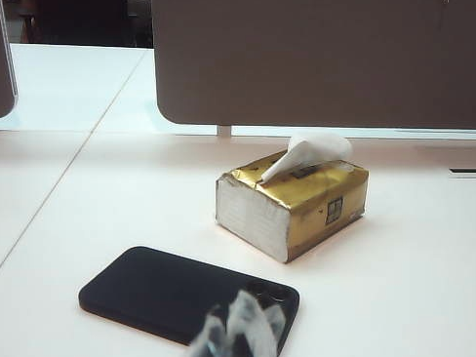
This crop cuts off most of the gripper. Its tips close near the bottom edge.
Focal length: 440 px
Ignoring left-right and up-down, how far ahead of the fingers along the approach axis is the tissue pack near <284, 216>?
Approx. 25.8 cm.
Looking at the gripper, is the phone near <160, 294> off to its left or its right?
Left.
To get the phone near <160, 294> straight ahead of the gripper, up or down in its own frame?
Down.
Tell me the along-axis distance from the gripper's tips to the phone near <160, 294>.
Approx. 19.2 cm.
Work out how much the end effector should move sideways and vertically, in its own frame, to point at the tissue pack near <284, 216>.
Right by 2.0 cm, down by 14.7 cm.
